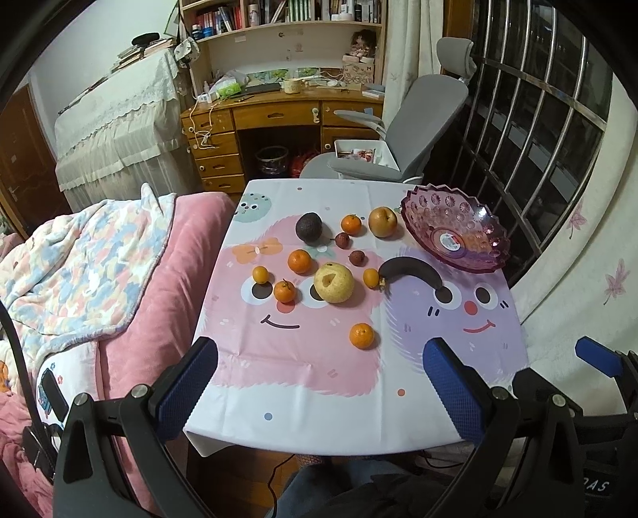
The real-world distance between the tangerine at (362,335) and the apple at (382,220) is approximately 249 mm.
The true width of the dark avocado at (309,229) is 54 mm.
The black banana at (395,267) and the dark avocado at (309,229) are 187 mm apart.
